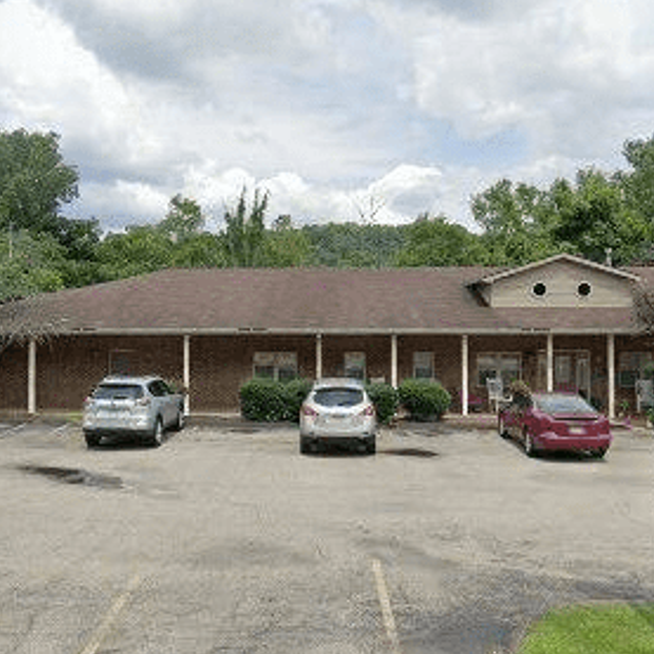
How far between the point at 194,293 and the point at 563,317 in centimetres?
1369

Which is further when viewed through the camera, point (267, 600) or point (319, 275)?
point (319, 275)

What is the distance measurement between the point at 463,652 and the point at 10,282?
26.4m

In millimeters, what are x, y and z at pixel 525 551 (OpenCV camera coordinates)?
(2496, 2845, 10605)

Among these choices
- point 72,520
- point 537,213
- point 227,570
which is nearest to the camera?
point 227,570

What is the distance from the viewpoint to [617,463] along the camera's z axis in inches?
741

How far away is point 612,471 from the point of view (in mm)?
17740

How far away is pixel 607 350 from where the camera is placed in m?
28.5

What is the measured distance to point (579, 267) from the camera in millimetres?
29657

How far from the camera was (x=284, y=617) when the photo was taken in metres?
7.83

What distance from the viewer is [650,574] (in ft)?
31.5

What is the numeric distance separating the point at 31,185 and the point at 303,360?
4677 centimetres

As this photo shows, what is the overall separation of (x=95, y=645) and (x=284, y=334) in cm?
2164

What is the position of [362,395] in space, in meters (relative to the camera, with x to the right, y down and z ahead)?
(0.82, 1.64, 19.84)

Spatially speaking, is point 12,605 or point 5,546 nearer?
point 12,605

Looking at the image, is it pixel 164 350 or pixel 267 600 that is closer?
pixel 267 600

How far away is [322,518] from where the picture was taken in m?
12.3

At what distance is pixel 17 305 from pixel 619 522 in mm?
22920

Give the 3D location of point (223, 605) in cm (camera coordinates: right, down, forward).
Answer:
(-104, 276, 814)

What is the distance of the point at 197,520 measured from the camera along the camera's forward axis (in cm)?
1203

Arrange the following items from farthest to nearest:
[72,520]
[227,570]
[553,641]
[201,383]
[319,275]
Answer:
[319,275] > [201,383] > [72,520] > [227,570] > [553,641]

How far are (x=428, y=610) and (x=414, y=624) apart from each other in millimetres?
468

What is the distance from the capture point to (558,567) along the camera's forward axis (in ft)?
32.3
